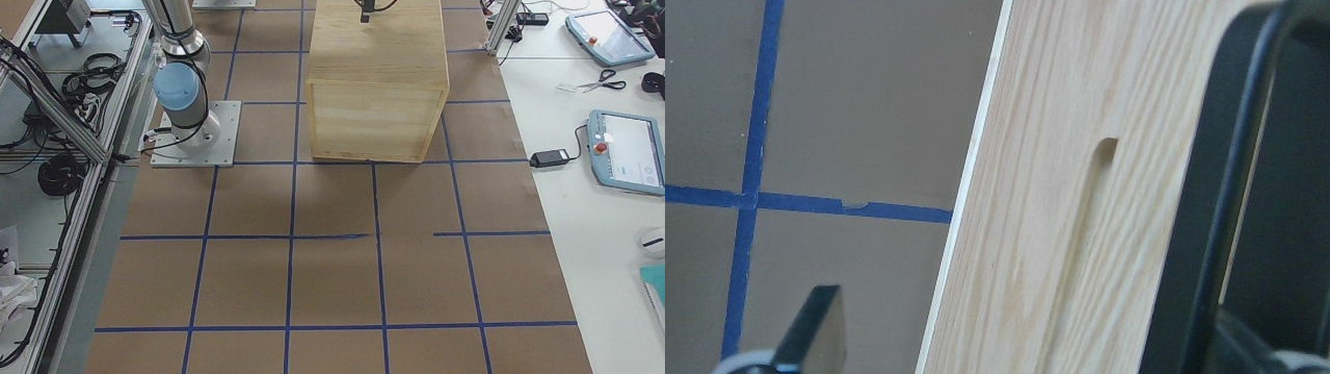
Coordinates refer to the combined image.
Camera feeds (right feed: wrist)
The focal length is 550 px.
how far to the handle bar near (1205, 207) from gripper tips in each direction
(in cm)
Move 4.3 cm right, 3.7 cm up and 3.0 cm back.
